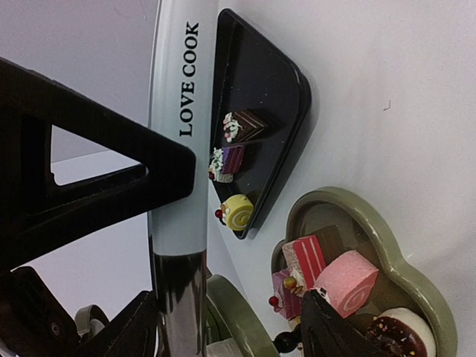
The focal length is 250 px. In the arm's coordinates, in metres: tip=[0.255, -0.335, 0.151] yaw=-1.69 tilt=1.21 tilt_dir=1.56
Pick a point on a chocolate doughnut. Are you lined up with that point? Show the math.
Chocolate doughnut: pixel (399, 331)
Where the gripper would land, going straight down: (230, 304)
Error right in the picture ≈ 0.042 m
Error up in the picture ≈ -0.077 m
Picture right, in the arm's axes = (cos(yaw), sin(yaw)) = (cos(-1.69), sin(-1.69)) = (-0.119, -0.993)
Picture up, in the arm's axes = (-sin(yaw), cos(yaw)) = (0.993, -0.119)
Move = error right × picture right + error up × picture up = 0.042 × (-0.119, -0.993) + (-0.077) × (0.993, -0.119) = (-0.081, -0.033) m
Goal = tip + move = (0.255, -0.335) + (-0.081, -0.033) = (0.174, -0.368) m
Length of the move = √((-0.081)² + (-0.033)²) = 0.087 m
Lined up (within 0.02 m)? 0.087 ≥ 0.02, so no
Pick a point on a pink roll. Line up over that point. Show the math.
Pink roll: pixel (347, 280)
Where the gripper would land, going straight down: (230, 304)
Error right in the picture ≈ -0.019 m (measured in the arm's xy plane; from this camera angle, the point appears right of the landing spot)
Error up in the picture ≈ -0.075 m (measured in the arm's xy plane; from this camera angle, the point appears above the landing spot)
Picture right, in the arm's axes = (cos(yaw), sin(yaw)) = (cos(-1.69), sin(-1.69)) = (-0.119, -0.993)
Picture up, in the arm's axes = (-sin(yaw), cos(yaw)) = (0.993, -0.119)
Move = error right × picture right + error up × picture up = -0.019 × (-0.119, -0.993) + (-0.075) × (0.993, -0.119) = (-0.072, 0.028) m
Goal = tip + move = (0.255, -0.335) + (-0.072, 0.028) = (0.183, -0.307) m
Length of the move = √((-0.072)² + 0.028²) = 0.077 m
Lined up before moving (within 0.02 m)? 0.077 ≥ 0.02, so no
